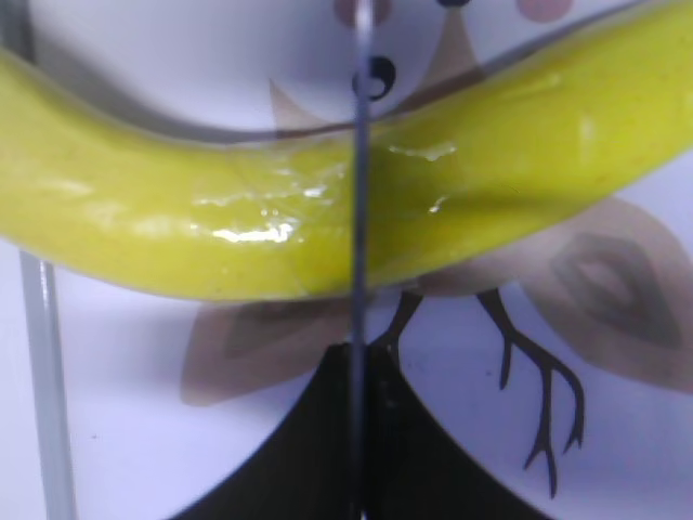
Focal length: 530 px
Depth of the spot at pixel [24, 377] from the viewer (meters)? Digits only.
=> 0.128
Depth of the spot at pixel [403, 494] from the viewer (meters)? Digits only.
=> 0.065
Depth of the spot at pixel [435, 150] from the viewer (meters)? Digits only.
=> 0.099
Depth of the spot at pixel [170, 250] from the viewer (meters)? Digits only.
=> 0.100
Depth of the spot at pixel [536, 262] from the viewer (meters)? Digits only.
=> 0.126
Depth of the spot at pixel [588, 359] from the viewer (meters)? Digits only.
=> 0.130
